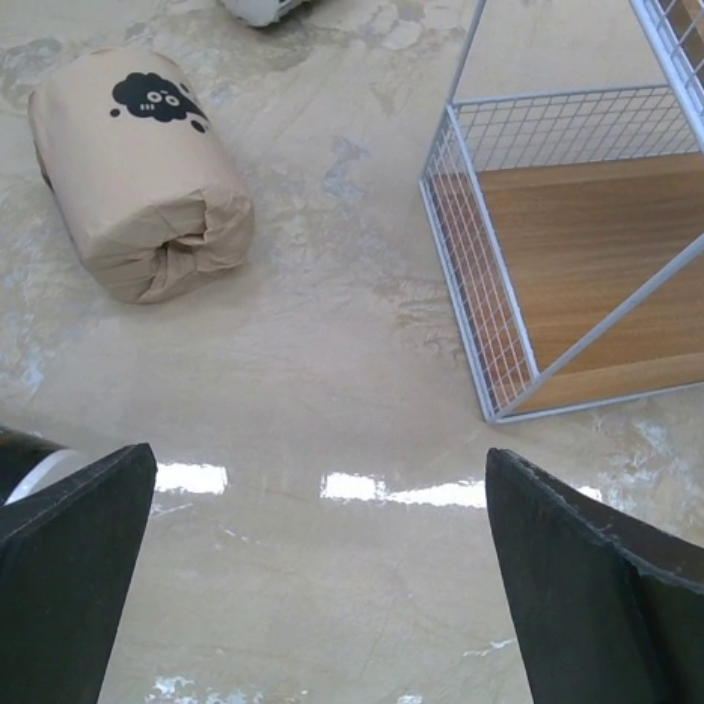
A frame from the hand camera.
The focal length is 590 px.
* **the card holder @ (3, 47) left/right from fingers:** not in view
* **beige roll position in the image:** (142, 174)
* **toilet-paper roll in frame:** false
